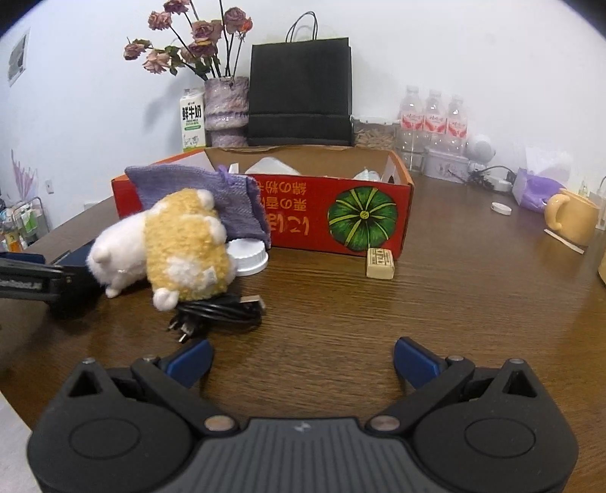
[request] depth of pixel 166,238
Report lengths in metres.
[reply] Maybe 0.153 meters.
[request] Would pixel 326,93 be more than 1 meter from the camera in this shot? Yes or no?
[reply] No
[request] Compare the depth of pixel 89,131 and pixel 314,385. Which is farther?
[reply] That's pixel 89,131.
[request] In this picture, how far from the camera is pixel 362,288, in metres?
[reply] That's 0.215 meters.
